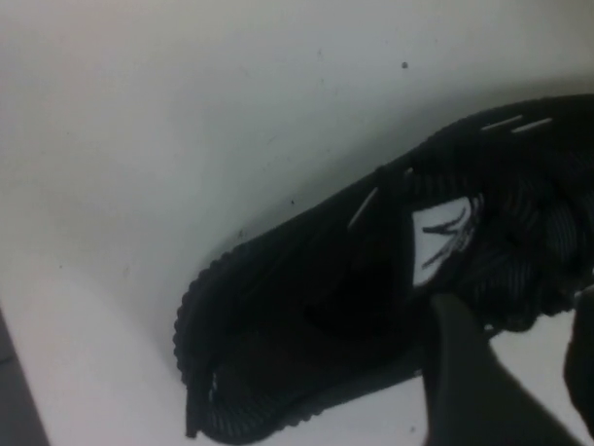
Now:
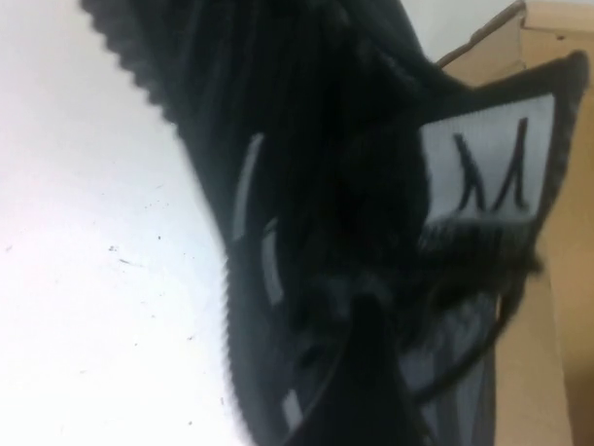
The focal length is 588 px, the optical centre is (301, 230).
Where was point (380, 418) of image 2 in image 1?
on the gripper
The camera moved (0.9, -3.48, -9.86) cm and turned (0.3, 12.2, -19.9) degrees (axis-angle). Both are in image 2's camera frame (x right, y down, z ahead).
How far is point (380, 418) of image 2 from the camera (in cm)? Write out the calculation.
Same point in image 1: it moves with the camera, so can't triangulate
Depth by eye ~ 6.9 cm
